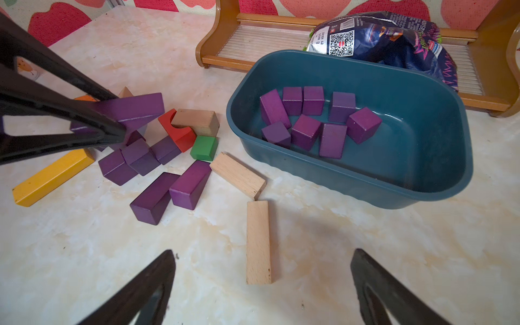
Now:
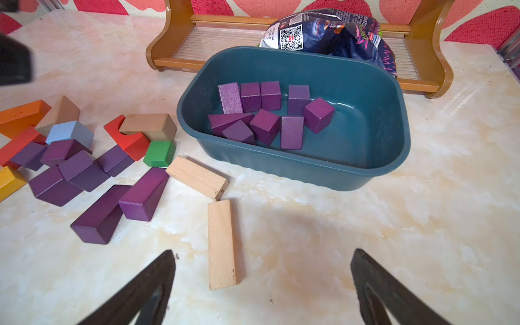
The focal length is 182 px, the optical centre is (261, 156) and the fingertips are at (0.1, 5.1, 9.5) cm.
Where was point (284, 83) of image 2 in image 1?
[329, 89]
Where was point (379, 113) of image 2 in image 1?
[433, 130]
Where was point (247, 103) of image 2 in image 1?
[288, 107]
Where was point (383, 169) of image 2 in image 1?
[436, 194]
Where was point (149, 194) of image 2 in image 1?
[194, 185]
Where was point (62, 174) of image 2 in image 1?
[124, 158]
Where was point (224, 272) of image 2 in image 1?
[260, 270]
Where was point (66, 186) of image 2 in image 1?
[126, 169]
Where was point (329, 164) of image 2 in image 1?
[371, 179]
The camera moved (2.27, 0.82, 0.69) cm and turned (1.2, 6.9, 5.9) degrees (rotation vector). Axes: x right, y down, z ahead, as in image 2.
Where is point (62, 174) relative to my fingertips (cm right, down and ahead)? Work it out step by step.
Same point in image 1: (124, 158)
Lens distortion: small
Without the rotation = (124, 158) rotated by (-1.2, -6.9, -5.9) degrees = (87, 179)
Disparity in x = 87 - 62 = 25 px
Pixels from centre = 87 - 261 = -174 px
Depth = (focal length × move right - pixels from centre × move ahead) / disparity = (182 × 2.27 - (-174) × 0.69) / 25 = (413.14 - (-120.06)) / 25 = 533.2 / 25 = 21.3 cm
Right of the camera ≈ -23.4 cm
Down from the camera ≈ 2.0 cm
From the fingertips = (right, down, depth) - fingertips = (-23.4, 2.0, 21.3) - (0.1, 5.1, 9.5) = (-23.5, -3.1, 11.8) cm
Between the fingers? no
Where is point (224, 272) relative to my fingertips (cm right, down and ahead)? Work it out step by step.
Same point in image 1: (260, 270)
Lens distortion: small
Without the rotation = (260, 270) rotated by (-1.2, -6.9, -5.9) degrees = (250, 276)
Disparity in x = 250 - 224 = 26 px
Pixels from centre = 250 - 261 = -11 px
Depth = (focal length × move right - pixels from centre × move ahead) / disparity = (182 × 2.27 - (-11) × 0.69) / 26 = (413.14 - (-7.59)) / 26 = 420.73 / 26 = 16.2 cm
Right of the camera ≈ -3.3 cm
Down from the camera ≈ 9.7 cm
From the fingertips = (right, down, depth) - fingertips = (-3.3, 9.7, 16.2) - (0.1, 5.1, 9.5) = (-3.4, 4.6, 6.7) cm
Between the fingers? no
